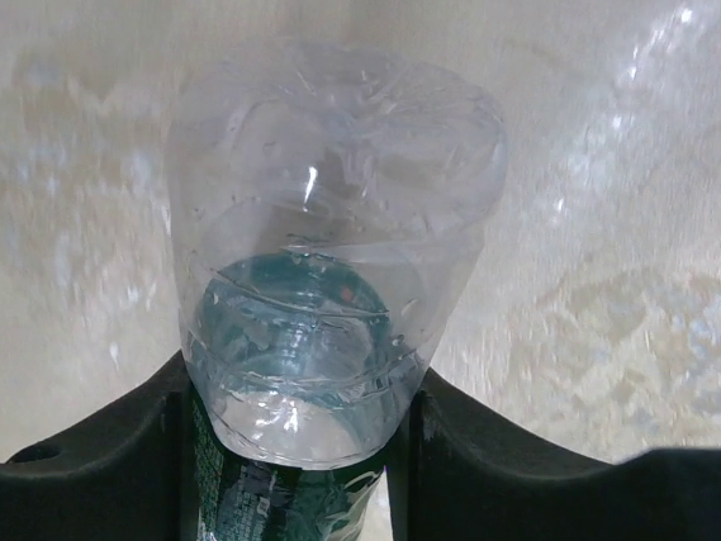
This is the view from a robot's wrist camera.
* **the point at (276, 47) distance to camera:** 15.5 centimetres
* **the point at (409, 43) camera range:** 15.5 centimetres
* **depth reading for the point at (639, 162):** 16.8 centimetres
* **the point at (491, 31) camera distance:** 15.4 centimetres
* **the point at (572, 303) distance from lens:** 18.6 centimetres
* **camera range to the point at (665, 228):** 17.6 centimetres
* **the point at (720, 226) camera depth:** 17.5 centimetres
